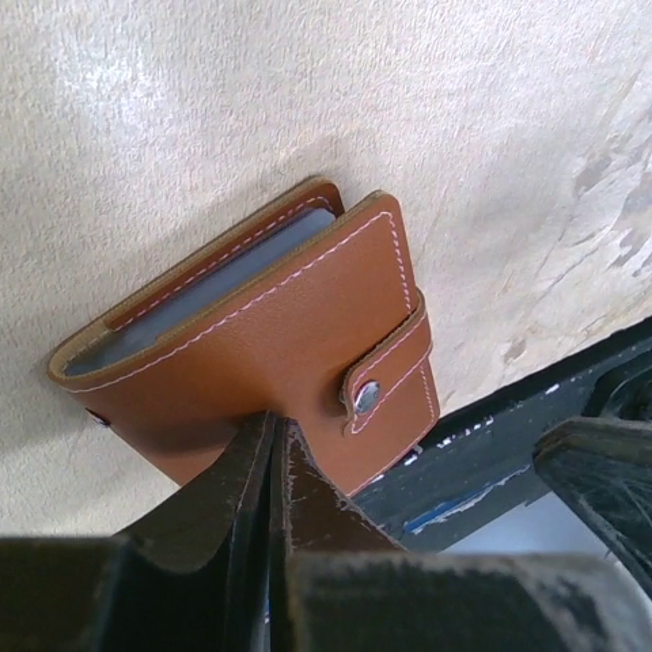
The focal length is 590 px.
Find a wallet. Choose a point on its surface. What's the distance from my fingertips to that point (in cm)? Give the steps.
Where the fingertips would meet: at (273, 427), depth ≈ 14.8 cm
Wallet: at (277, 326), depth ≈ 12.2 cm
Forward = object depth − fingertip depth = 12.2 − 14.8 = -2.6 cm
Right of the fingertips ≈ 0.2 cm
Down from the fingertips ≈ -2.5 cm
Total distance = √(forward² + right² + down²) = √((-2.6)² + 0.2² + (-2.5)²) = 3.6 cm
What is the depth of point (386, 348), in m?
0.147
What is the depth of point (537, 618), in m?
0.030
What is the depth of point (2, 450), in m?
0.130
